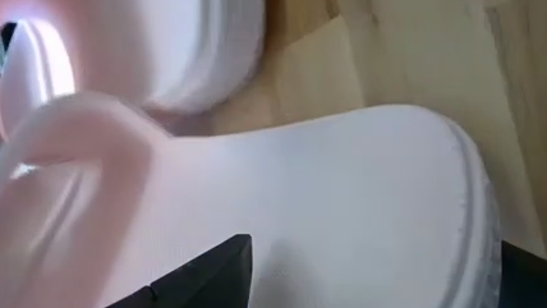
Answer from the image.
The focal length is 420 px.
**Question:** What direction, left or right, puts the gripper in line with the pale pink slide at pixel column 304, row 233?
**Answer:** left

